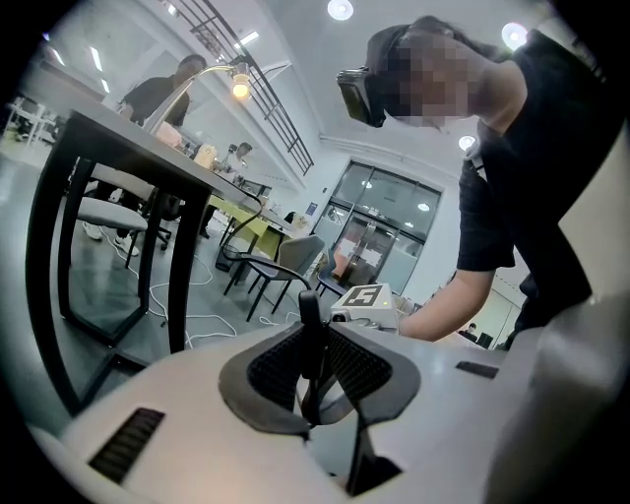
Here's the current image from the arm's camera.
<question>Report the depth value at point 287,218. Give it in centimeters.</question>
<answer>483.9 cm</answer>
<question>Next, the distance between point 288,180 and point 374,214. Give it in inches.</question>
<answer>117.5 in</answer>
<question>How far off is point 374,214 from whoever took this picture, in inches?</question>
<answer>176.7 in</answer>
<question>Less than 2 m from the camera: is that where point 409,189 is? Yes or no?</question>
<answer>no</answer>
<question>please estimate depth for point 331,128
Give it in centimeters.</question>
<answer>455.7 cm</answer>
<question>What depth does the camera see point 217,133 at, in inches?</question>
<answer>97.3 in</answer>
